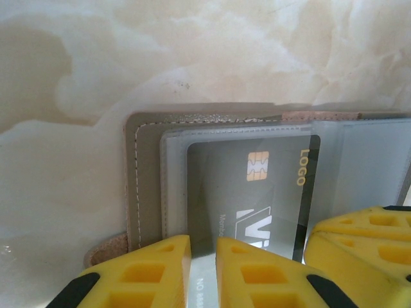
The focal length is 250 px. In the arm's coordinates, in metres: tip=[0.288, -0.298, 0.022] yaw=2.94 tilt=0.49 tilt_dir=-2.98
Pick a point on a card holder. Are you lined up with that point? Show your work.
Card holder: pixel (144, 179)
Where the gripper would land: (201, 245)
Gap right in the picture: about -0.019 m
Gap up in the picture: about 0.028 m
Picture right, in the arm's axes = (cos(yaw), sin(yaw)) = (cos(2.94), sin(2.94)) = (-0.980, 0.200)
Picture up, in the arm's axes = (-sin(yaw), cos(yaw)) = (-0.200, -0.980)
Move = gap right * picture right + gap up * picture up = -0.019 * (-0.980, 0.200) + 0.028 * (-0.200, -0.980) = (0.013, -0.031) m
Goal = tip + move = (0.288, -0.298) + (0.013, -0.031) = (0.301, -0.329) m
Distance to move = sqrt(0.013^2 + (-0.031)^2) = 0.034 m
Lined up (within 0.02 m)? 0.034 >= 0.02, so no
